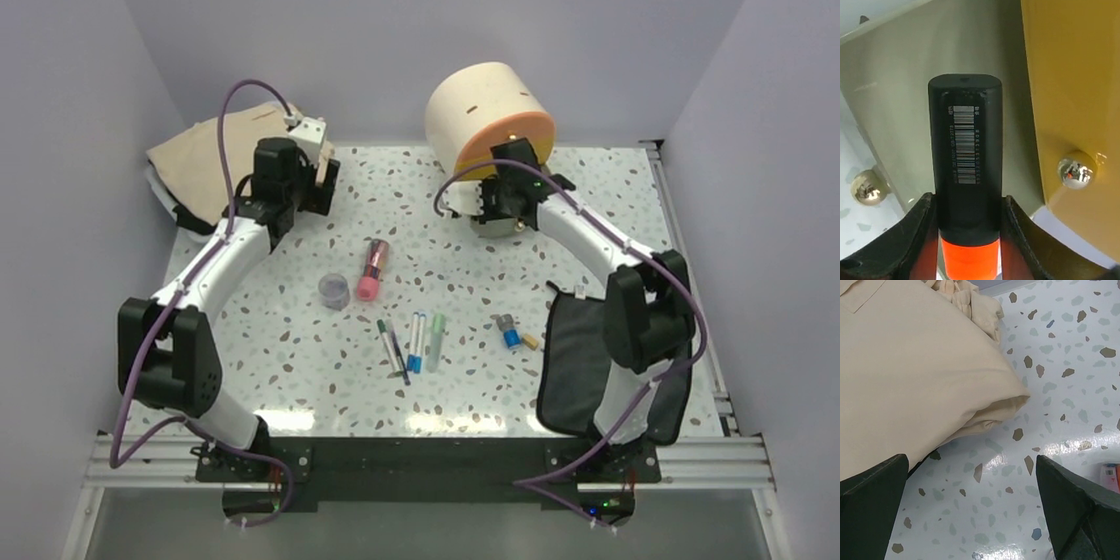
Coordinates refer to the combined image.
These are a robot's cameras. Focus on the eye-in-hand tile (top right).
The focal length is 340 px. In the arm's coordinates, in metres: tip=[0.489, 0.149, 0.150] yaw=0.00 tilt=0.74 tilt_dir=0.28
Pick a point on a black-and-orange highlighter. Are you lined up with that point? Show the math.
Black-and-orange highlighter: at (966, 153)
Going straight down, the gripper lands at: (842, 90)
Offset right in the image ~ -0.008 m, after correcting for the viewing angle (in raw pixels, the point is right of the landing spot)
Offset up in the image ~ 0.034 m, after correcting for the viewing angle (in raw pixels, the point is below the landing spot)
Image right, in the arm's axes = (cos(yaw), sin(yaw)) = (cos(0.00), sin(0.00)) = (1.000, 0.000)
Image up, in the arm's axes = (-sin(yaw), cos(yaw)) = (0.000, 1.000)
Move = offset right * image right + offset up * image up = -0.008 * (1.000, 0.000) + 0.034 * (0.000, 1.000) = (-0.008, 0.034) m
Target = tip + move = (0.489, 0.149) + (-0.008, 0.034) = (0.481, 0.183) m
Length of the move = sqrt((-0.008)**2 + 0.034**2) = 0.035 m
Lined up (within 0.02 m)? 0.035 >= 0.02, so no
